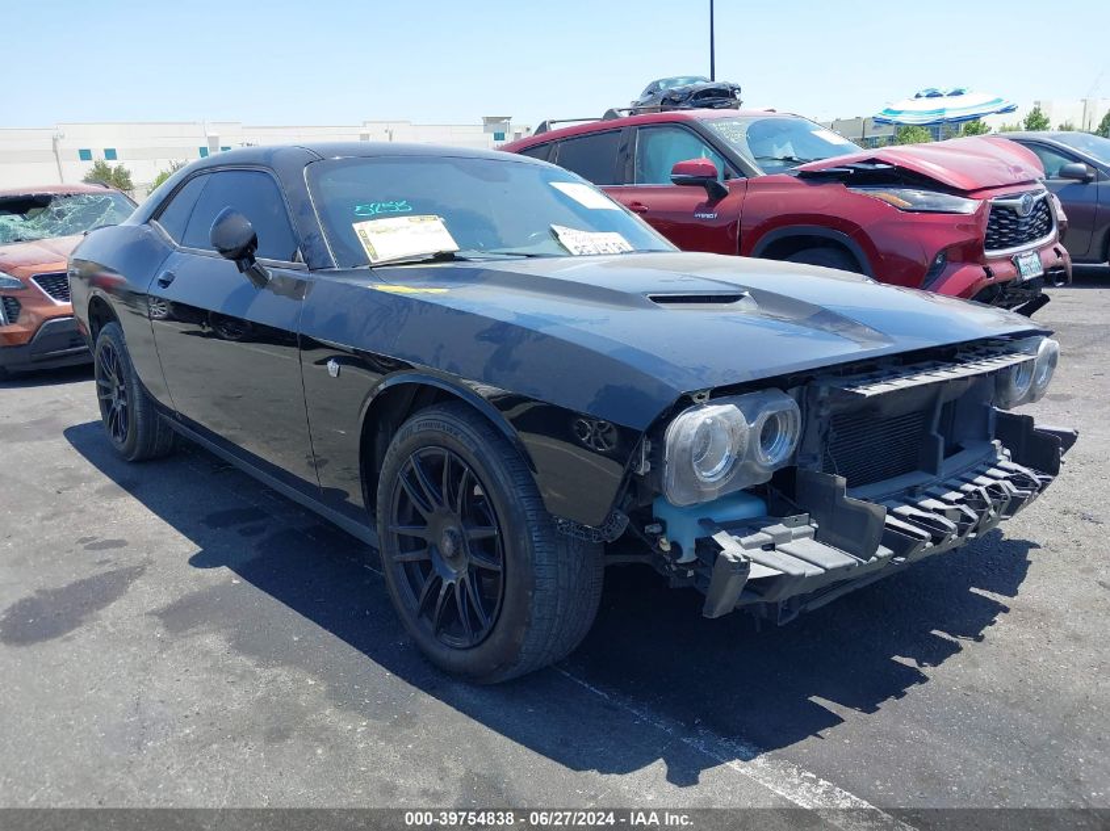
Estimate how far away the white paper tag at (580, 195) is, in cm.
403.9
